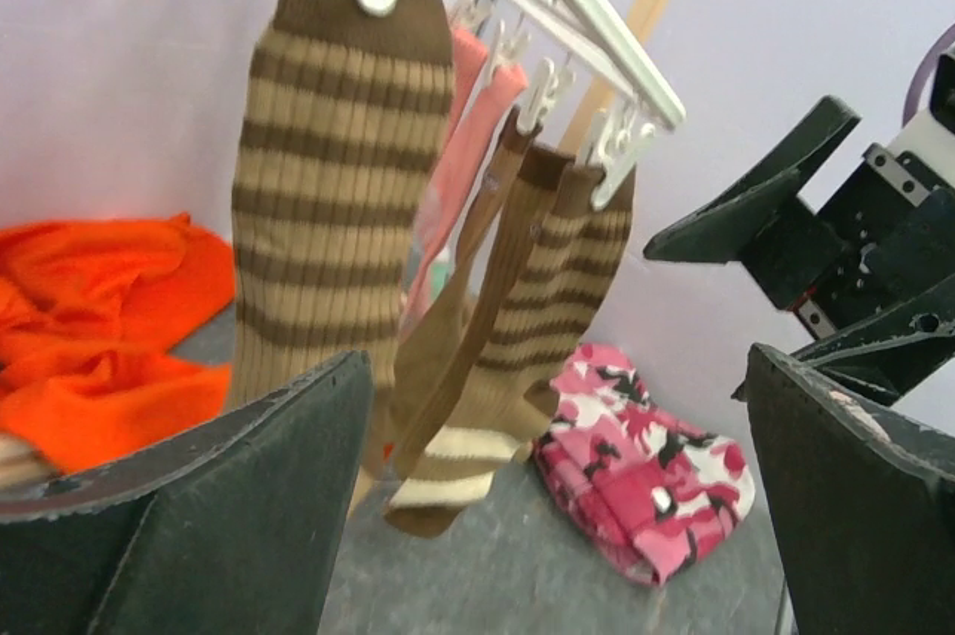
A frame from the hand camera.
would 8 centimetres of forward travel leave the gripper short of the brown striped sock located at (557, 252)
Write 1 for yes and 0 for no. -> 1
